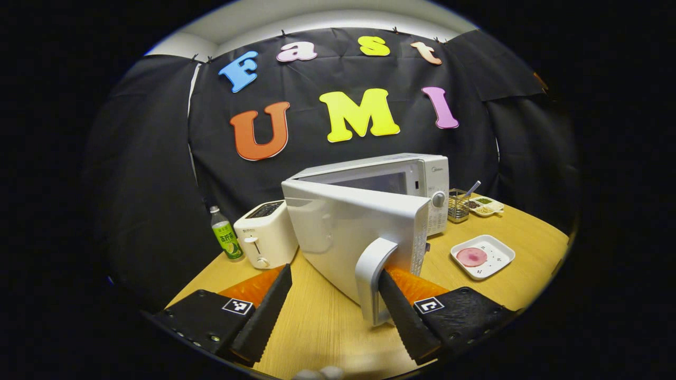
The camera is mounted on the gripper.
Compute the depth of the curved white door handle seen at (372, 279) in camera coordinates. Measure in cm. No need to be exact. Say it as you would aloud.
Twelve centimetres.
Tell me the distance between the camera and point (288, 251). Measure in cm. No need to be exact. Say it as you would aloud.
Forty centimetres.
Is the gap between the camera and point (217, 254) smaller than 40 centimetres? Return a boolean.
False
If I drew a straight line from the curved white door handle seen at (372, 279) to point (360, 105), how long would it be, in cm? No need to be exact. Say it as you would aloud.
Seventy-nine centimetres.
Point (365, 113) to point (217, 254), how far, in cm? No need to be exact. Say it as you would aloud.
One hundred six centimetres.
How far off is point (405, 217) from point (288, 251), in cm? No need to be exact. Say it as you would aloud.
Thirty-six centimetres.
